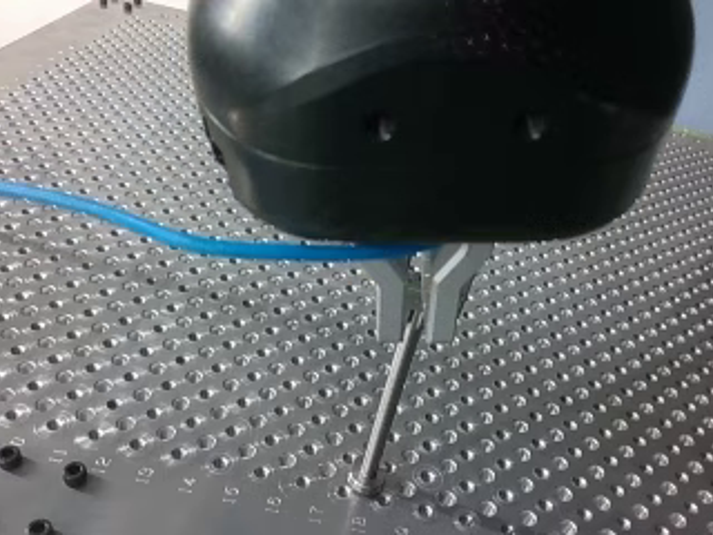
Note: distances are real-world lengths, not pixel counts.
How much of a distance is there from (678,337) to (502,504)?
0.223 metres

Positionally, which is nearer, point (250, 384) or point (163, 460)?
point (163, 460)

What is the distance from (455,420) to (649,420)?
0.402ft

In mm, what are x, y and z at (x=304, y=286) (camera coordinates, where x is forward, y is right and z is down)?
(446, -35, 13)

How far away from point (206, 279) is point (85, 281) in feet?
0.231

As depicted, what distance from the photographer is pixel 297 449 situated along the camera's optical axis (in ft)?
1.101

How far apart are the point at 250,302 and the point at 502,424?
16.9cm

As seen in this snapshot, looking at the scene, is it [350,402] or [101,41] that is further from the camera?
[101,41]

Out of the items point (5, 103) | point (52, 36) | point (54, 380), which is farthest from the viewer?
point (52, 36)

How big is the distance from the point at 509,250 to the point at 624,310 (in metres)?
0.096

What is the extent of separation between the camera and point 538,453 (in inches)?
14.26

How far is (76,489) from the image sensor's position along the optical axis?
296mm

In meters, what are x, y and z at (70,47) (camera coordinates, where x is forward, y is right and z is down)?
(0.694, -0.288, -0.221)

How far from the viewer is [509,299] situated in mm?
478

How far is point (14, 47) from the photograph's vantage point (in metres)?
0.668

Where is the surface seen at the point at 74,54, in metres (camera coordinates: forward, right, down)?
(0.683, -0.279, -0.210)

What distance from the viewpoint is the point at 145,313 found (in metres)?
0.397

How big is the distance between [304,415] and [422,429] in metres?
0.064

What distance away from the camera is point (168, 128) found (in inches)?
23.23

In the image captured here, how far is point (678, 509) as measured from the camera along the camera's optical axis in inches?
13.67

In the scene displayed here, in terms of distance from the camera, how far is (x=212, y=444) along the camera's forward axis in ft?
1.082

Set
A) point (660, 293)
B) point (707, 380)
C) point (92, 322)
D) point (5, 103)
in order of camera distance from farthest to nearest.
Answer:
1. point (5, 103)
2. point (660, 293)
3. point (707, 380)
4. point (92, 322)

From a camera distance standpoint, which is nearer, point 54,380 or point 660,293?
point 54,380
